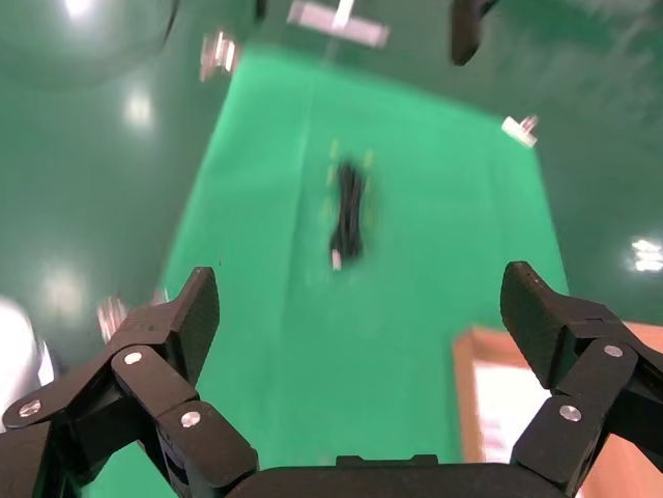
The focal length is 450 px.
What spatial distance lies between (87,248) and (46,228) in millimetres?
54

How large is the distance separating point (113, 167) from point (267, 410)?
376 millimetres

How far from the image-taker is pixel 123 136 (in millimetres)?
632

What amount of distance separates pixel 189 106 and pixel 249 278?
0.313m

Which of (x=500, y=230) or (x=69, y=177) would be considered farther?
(x=500, y=230)

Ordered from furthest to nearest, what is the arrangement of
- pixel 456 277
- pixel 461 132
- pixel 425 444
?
pixel 461 132 → pixel 456 277 → pixel 425 444

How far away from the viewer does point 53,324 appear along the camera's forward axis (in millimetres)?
470

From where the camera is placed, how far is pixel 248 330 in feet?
1.742

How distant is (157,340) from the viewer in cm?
10.7

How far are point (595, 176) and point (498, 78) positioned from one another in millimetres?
308

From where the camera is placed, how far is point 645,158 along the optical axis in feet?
3.402

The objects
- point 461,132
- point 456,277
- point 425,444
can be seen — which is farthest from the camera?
point 461,132

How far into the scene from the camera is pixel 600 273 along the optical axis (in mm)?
756

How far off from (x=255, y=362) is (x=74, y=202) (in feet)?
0.984

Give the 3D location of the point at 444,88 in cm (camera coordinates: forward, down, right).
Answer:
(94.4, -33.4, 23.6)

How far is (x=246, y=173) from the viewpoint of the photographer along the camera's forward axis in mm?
662

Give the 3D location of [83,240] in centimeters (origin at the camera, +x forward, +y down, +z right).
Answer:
(53.1, -1.0, -29.4)

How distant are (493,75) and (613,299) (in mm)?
572

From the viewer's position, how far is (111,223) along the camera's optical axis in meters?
0.554

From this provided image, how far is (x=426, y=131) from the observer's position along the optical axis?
84.3cm

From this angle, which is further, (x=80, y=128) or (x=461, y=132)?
(x=461, y=132)

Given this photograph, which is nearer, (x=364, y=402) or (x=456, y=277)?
(x=364, y=402)

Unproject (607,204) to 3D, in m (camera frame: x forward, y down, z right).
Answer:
(0.888, -0.087, 0.545)
